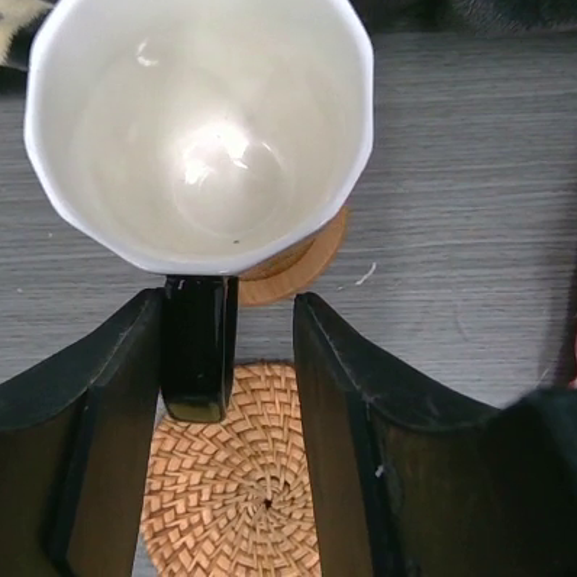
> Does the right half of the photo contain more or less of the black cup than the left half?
less
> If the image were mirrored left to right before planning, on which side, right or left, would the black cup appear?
right
